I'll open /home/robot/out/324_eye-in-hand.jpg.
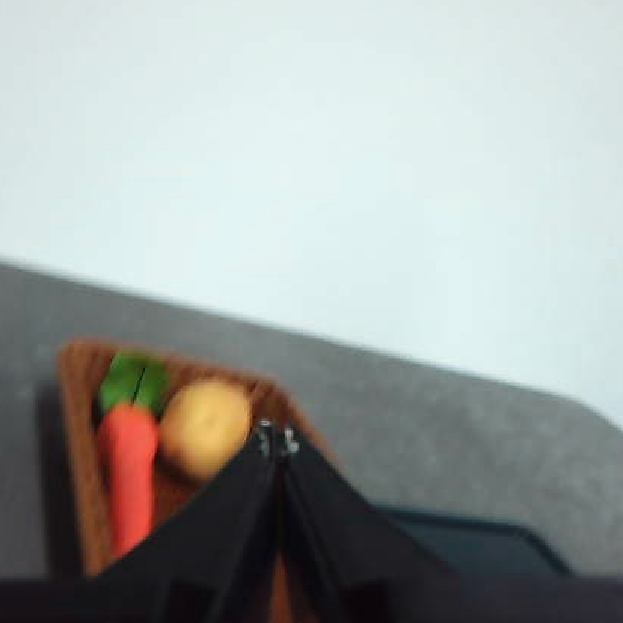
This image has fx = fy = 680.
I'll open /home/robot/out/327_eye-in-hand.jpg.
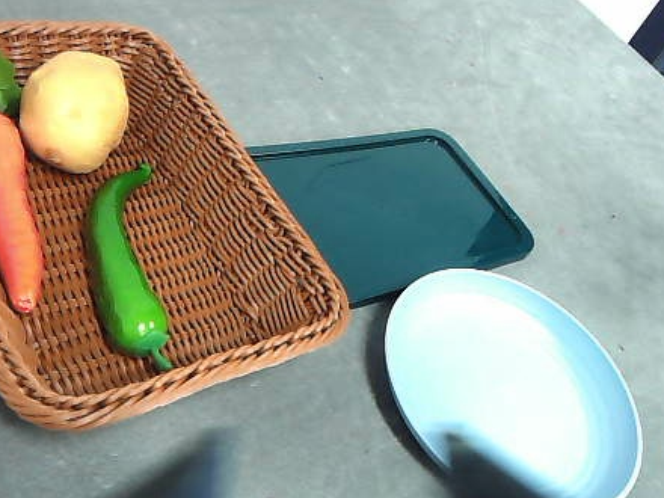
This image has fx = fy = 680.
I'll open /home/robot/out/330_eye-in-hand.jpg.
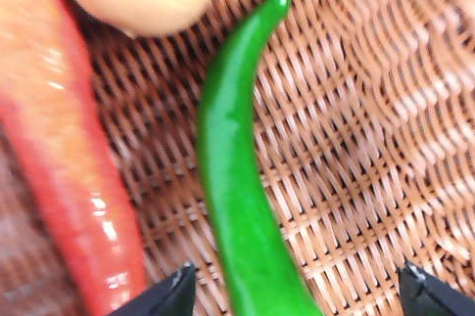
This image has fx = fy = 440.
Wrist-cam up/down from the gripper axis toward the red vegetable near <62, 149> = up
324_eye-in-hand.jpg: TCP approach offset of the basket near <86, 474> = 20.0 centimetres
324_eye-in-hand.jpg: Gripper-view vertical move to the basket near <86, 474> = down
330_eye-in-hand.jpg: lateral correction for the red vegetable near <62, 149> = left
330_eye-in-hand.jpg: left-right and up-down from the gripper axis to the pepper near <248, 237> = left by 1.8 centimetres / up by 0.1 centimetres
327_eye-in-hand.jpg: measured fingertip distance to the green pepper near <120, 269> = 28.7 centimetres
